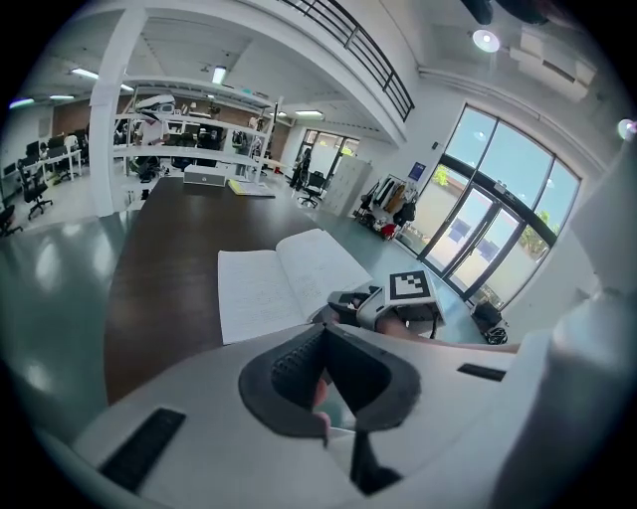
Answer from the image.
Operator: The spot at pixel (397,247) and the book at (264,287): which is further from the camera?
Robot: The spot at pixel (397,247)
